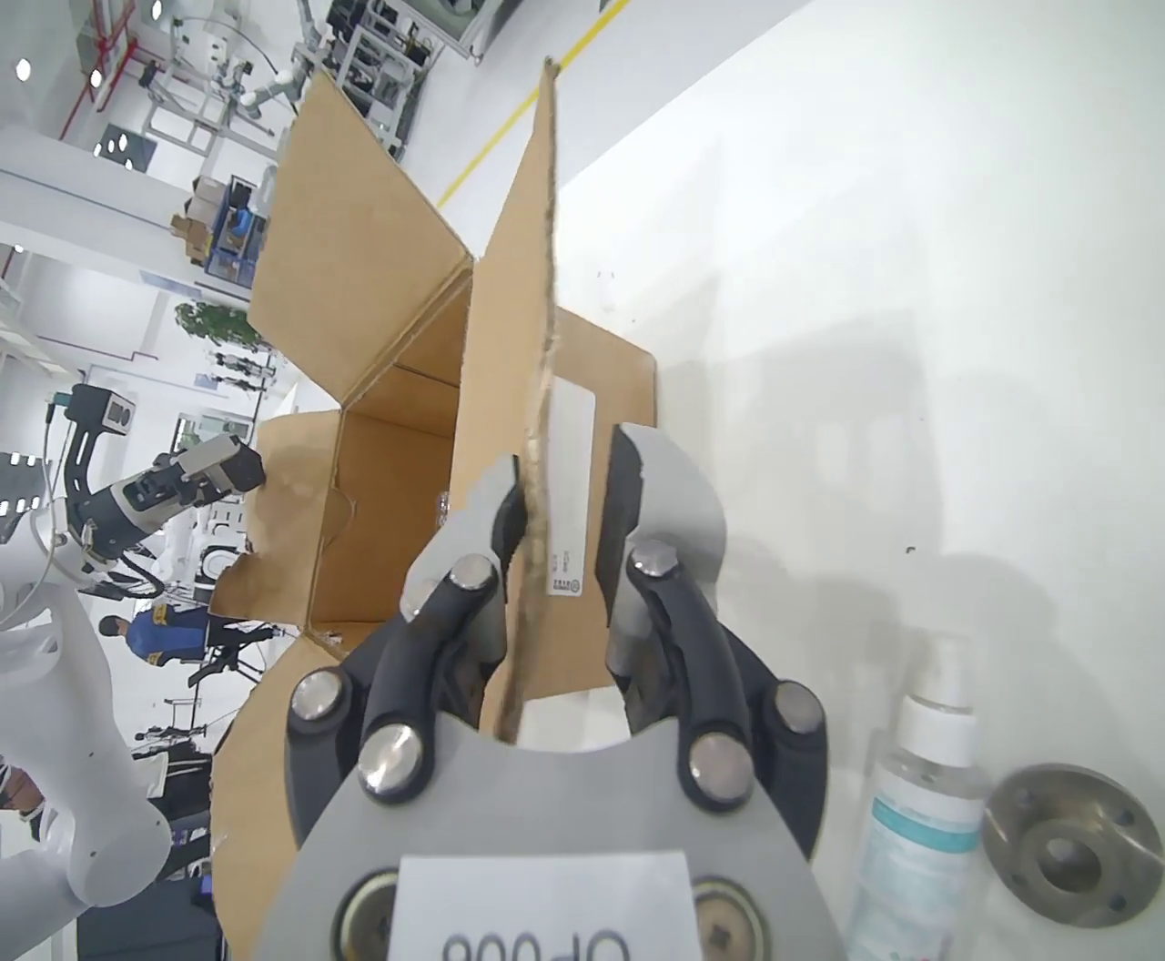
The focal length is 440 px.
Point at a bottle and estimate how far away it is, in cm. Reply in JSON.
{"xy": [928, 789], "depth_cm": 14.6}
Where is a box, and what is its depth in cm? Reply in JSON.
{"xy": [426, 341], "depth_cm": 34.9}
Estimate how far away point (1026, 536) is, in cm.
16.0
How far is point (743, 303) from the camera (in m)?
0.285
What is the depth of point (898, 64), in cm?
22.4
